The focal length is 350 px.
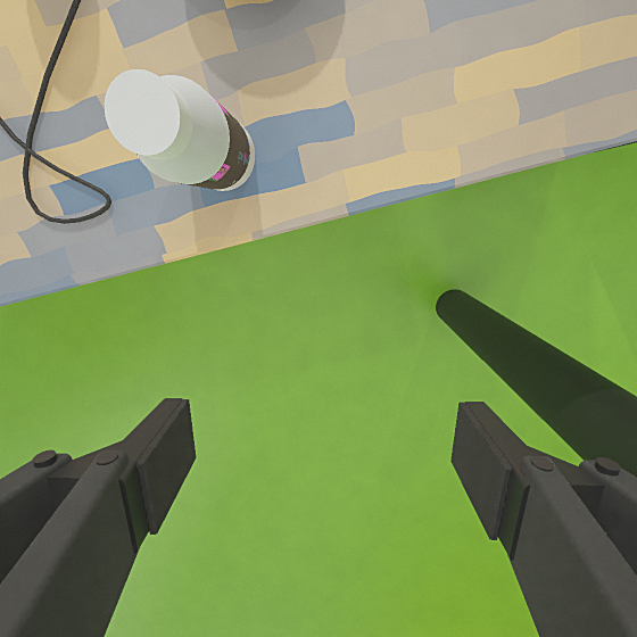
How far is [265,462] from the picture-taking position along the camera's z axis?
3.532 ft

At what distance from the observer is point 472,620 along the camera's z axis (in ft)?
4.051

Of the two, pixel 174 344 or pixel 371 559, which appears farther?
pixel 371 559

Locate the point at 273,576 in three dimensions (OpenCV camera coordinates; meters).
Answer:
(-0.155, 0.890, 1.212)

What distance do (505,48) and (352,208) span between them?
12.8cm

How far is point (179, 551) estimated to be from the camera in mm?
1196

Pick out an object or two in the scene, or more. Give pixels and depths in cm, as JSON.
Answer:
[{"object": "bottle", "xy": [179, 130], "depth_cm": 13.9}]

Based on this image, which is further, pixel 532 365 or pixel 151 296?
pixel 151 296

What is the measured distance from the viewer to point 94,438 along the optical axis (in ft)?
3.532

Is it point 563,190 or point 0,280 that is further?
point 563,190

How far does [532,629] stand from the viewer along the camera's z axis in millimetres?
1236

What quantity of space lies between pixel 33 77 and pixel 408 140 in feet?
0.801

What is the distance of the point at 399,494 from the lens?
1.091m

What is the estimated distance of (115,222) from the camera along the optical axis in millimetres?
249

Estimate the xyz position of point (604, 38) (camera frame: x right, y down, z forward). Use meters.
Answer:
(0.169, -0.165, 0.207)

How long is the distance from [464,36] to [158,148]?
194 millimetres

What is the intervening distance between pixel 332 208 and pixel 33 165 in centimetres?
20.7

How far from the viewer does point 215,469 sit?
109.2 centimetres
